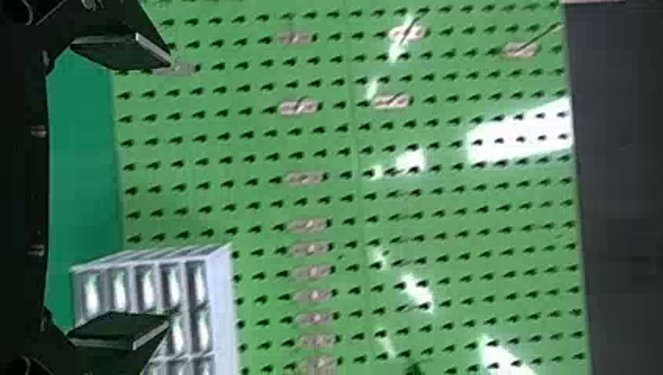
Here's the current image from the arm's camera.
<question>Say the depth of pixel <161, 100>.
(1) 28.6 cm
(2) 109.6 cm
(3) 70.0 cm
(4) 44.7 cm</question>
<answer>(3) 70.0 cm</answer>
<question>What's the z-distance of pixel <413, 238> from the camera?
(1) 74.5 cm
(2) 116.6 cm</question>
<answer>(1) 74.5 cm</answer>
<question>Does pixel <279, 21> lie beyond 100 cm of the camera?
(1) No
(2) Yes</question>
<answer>(1) No</answer>
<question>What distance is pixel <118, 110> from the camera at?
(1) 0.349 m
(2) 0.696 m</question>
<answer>(2) 0.696 m</answer>
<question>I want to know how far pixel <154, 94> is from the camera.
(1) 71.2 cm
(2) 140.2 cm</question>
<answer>(1) 71.2 cm</answer>
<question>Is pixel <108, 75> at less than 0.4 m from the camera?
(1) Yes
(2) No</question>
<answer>(2) No</answer>
